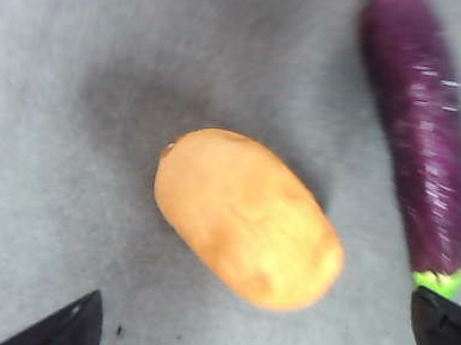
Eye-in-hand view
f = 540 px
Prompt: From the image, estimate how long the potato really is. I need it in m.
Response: 0.096 meters.

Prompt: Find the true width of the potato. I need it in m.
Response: 0.055 meters.

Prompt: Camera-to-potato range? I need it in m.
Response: 0.218 meters.

